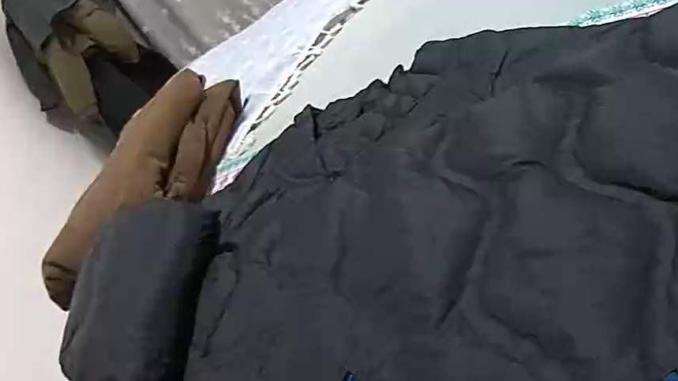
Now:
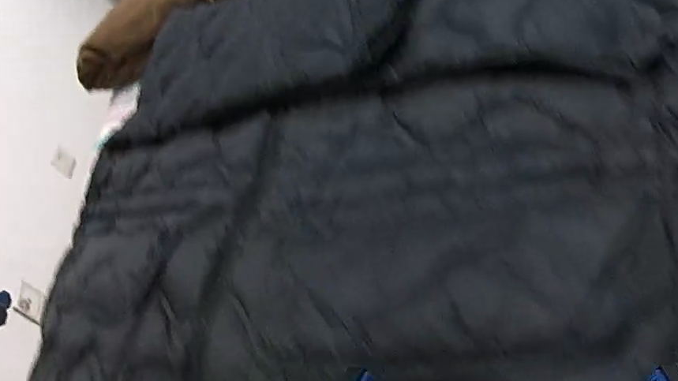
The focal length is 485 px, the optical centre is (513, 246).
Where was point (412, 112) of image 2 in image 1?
out of view
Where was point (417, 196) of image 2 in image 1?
out of view
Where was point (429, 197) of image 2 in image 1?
out of view
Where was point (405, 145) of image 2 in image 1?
out of view
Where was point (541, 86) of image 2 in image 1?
out of view
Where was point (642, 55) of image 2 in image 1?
out of view
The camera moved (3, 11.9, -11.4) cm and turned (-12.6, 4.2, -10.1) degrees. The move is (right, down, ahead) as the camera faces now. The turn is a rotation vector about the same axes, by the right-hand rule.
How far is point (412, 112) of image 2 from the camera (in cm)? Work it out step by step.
Same point in image 1: out of view, so can't triangulate
Depth by eye ≈ 26.8 cm
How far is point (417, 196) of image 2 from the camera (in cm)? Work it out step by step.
Same point in image 1: out of view, so can't triangulate
Depth by eye ≈ 24.0 cm
